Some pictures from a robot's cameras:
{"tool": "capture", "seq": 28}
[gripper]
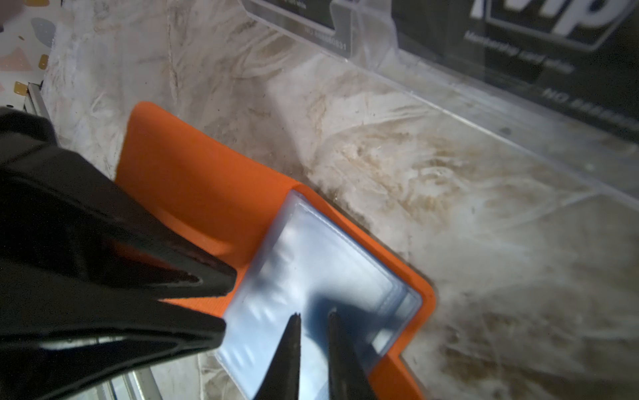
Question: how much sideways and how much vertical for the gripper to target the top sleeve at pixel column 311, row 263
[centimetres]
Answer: Needs 0.1 cm to the left and 1.6 cm up to point at the top sleeve at pixel column 311, row 263.

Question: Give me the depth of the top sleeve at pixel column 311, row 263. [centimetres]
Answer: I'd say 10.3 cm.

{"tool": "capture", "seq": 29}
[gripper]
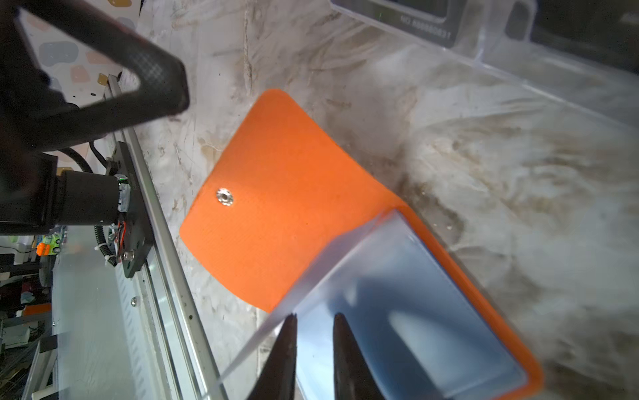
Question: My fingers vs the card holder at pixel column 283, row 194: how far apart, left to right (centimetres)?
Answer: Best guess: 1.3 cm to the left.

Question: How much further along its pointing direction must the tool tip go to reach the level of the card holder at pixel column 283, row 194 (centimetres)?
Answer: 2.9 cm more.

